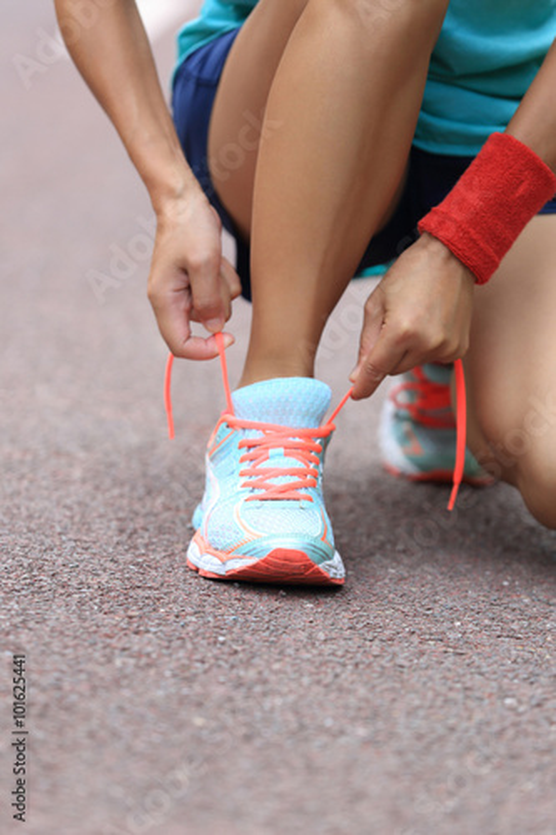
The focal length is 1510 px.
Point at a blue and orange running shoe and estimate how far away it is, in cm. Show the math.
Location: (267, 488)
Opposite edges: (259, 580), (279, 379)
Size in pixels = sqrt((279 - 259)**2 + (580 - 379)**2) = 202 px
True size ~ 13.3 cm
Distance from the camera = focal length * true size / size in pixels = 1510 * 13.3 / 202 = 99.4 cm
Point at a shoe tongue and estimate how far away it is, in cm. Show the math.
Location: (284, 401)
Opposite edges: (234, 403), (329, 401)
Size in pixels = sqrt((329 - 234)**2 + (403 - 401)**2) = 95 px
True size ~ 6.4 cm
Distance from the camera = focal length * true size / size in pixels = 1510 * 6.4 / 95 = 101.7 cm
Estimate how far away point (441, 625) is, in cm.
95.2
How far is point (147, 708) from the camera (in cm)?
81.4
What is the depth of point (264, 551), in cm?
95.2
